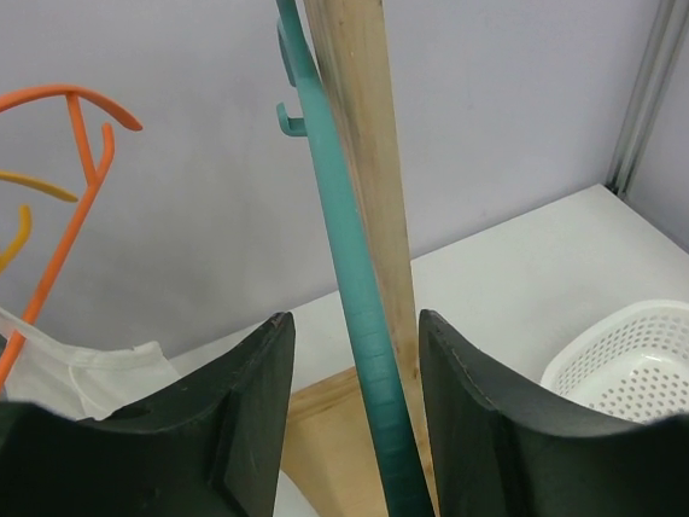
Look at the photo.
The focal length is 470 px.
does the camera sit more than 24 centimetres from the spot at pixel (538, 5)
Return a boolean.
true
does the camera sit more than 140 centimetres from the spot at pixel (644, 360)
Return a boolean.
false
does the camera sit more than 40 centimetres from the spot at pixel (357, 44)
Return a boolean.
false
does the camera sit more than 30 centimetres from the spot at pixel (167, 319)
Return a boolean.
true
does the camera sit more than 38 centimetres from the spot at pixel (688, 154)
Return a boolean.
true
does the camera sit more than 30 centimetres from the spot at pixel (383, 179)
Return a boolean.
false
